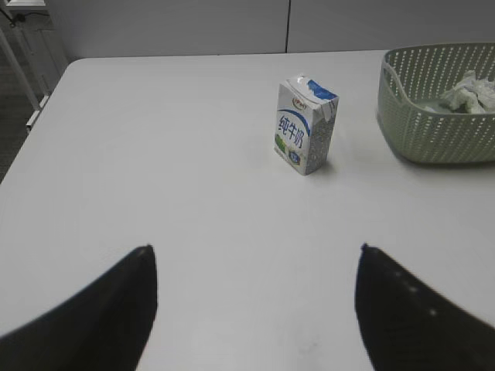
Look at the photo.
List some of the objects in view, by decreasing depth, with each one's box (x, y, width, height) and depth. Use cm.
1. gray plastic basket: [378, 43, 117, 120]; 55.9 cm
2. white crumpled tissue: [440, 70, 55, 44]; 53.2 cm
3. white milk carton: [275, 75, 64, 100]; 43.2 cm

